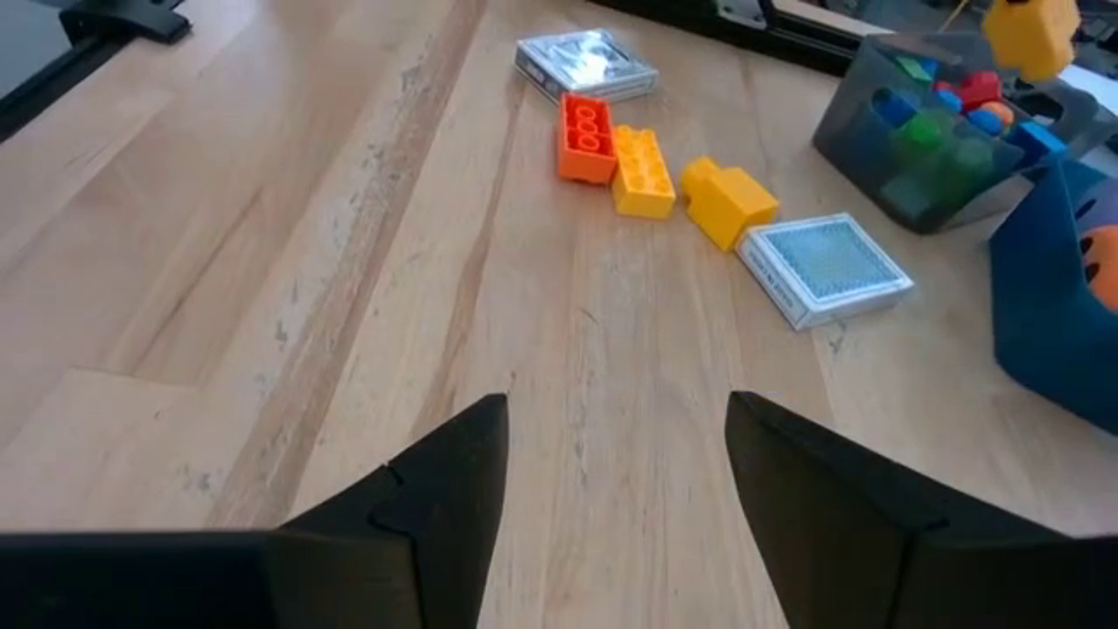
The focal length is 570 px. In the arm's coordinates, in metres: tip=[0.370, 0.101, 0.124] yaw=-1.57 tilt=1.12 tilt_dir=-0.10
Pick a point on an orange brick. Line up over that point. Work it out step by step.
Orange brick: pixel (584, 131)
Spot straight below the gripper: (522, 606)
Error right in the image ≈ 0.019 m
Error up in the image ≈ 0.262 m
Image right, in the arm's axes = (cos(yaw), sin(yaw)) = (cos(-1.57), sin(-1.57)) = (0.001, -1.000)
Image up, in the arm's axes = (-sin(yaw), cos(yaw)) = (1.000, 0.001)
Move = error right · image right + error up · image up = 0.019 · (0.001, -1.000) + 0.262 · (1.000, 0.001) = (0.262, -0.019) m
Goal = tip + move = (0.370, 0.101) + (0.262, -0.019) = (0.632, 0.082) m
Distance to move = √(0.262² + (-0.019)²) = 0.263 m
Lined up already (within 0.02 m)? 0.263 ≥ 0.02, so no
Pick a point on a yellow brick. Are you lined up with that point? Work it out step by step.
Yellow brick: pixel (641, 189)
Spot straight below the gripper: (522, 606)
Error right in the image ≈ 0.054 m
Error up in the image ≈ 0.222 m
Image right, in the arm's axes = (cos(yaw), sin(yaw)) = (cos(-1.57), sin(-1.57)) = (0.001, -1.000)
Image up, in the arm's axes = (-sin(yaw), cos(yaw)) = (1.000, 0.001)
Move = error right · image right + error up · image up = 0.054 · (0.001, -1.000) + 0.222 · (1.000, 0.001) = (0.222, -0.054) m
Goal = tip + move = (0.370, 0.101) + (0.222, -0.054) = (0.592, 0.047) m
Distance to move = √(0.222² + (-0.054)²) = 0.228 m
Lined up (within 0.02 m)? 0.228 ≥ 0.02, so no
